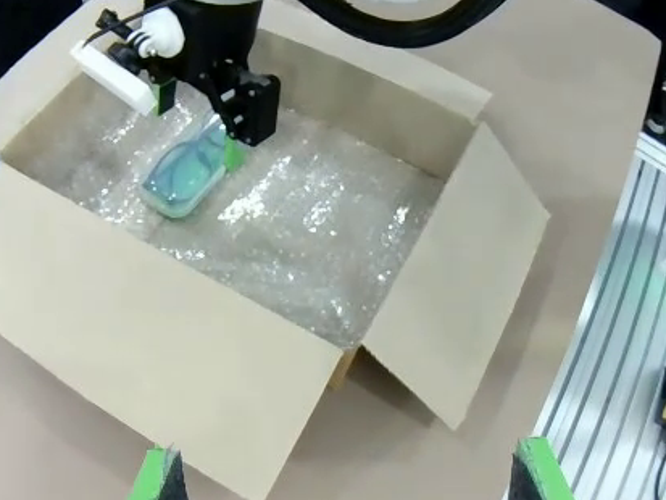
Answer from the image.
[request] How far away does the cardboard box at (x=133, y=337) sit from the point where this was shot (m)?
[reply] 0.414 meters.
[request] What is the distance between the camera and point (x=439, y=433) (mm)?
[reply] 472 millimeters.
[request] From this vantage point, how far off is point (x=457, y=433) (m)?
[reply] 0.473 meters.
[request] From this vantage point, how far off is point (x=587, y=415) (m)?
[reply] 0.642 meters.
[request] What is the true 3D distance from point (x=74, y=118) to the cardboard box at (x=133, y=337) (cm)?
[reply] 24.7 centimeters.
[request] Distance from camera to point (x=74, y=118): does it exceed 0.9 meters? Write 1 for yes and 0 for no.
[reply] 0
